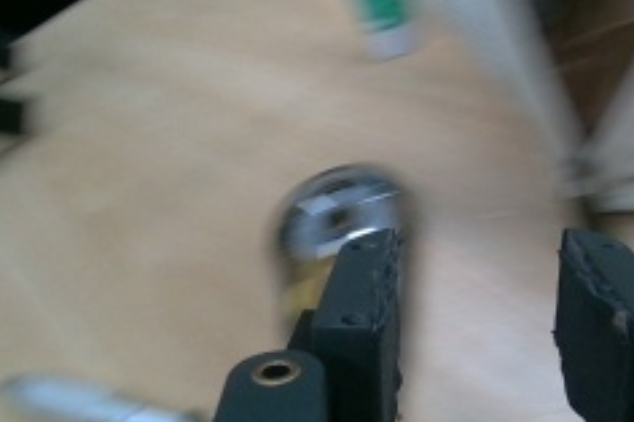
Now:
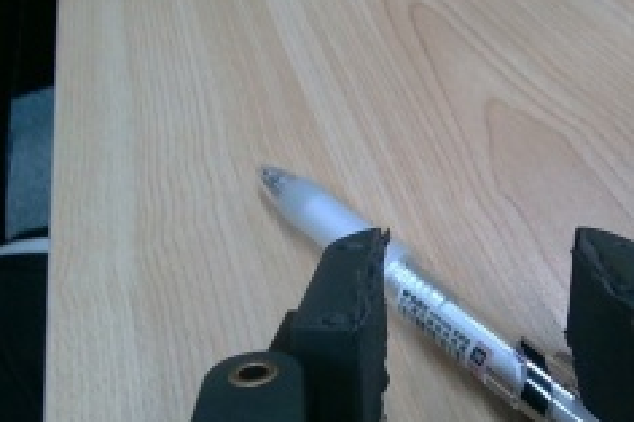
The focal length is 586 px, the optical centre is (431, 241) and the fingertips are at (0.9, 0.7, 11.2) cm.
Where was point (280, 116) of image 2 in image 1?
[15, 336]
